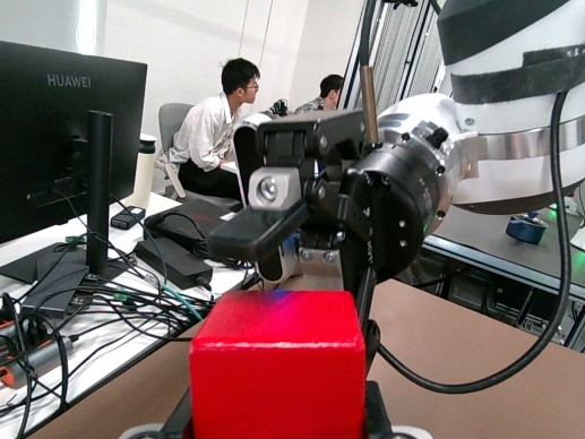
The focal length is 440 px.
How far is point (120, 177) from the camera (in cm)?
106.8
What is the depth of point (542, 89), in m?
0.269
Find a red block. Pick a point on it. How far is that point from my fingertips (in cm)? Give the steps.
Where the fingertips would meet: at (284, 403), depth ≈ 16.4 cm
Red block: at (276, 356), depth ≈ 12.1 cm
Forward = object depth − fingertip depth = 12.1 − 16.4 = -4.3 cm
Right of the fingertips ≈ 0.1 cm
Down from the fingertips ≈ -2.9 cm
Distance = √(forward² + right² + down²) = √((-4.3)² + 0.1² + (-2.9)²) = 5.2 cm
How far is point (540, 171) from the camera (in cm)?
29.4
